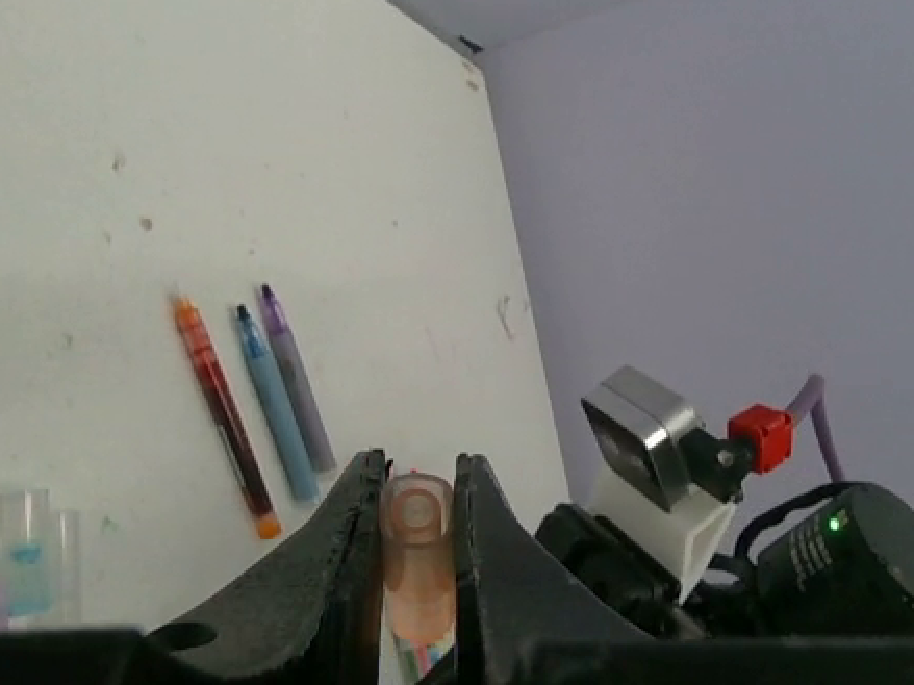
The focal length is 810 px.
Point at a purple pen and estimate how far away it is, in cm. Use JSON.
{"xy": [273, 313], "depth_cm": 40.2}
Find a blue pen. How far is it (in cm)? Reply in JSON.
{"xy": [263, 369], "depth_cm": 38.4}
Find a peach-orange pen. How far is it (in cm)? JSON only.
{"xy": [198, 344], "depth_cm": 34.6}
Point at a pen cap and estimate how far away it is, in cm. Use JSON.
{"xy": [415, 500], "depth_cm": 12.4}
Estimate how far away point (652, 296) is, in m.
0.838
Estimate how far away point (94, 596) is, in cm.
27.9
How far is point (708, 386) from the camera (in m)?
0.818
